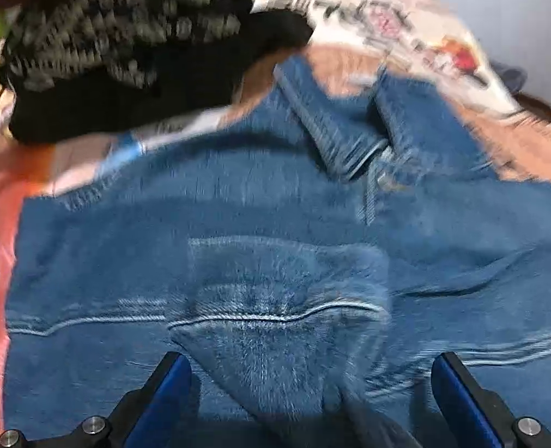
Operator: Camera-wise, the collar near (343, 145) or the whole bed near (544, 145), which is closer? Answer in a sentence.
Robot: Looking at the collar near (343, 145) and the whole bed near (544, 145), the camera sits closer to the collar.
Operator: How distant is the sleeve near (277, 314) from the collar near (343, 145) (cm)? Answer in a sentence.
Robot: Going straight from the collar near (343, 145) to the sleeve near (277, 314) covers 11.7 cm.
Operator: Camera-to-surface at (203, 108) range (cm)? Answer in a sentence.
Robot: As far as I can tell, the surface at (203, 108) is 27.8 cm from the camera.
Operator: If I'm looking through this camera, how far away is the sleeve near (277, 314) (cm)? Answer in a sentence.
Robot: The camera is separated from the sleeve near (277, 314) by 14.2 cm.
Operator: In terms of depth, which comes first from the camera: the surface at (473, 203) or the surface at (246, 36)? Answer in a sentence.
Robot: Of the two, the surface at (473, 203) and the surface at (246, 36), the one nearest the camera is the surface at (473, 203).
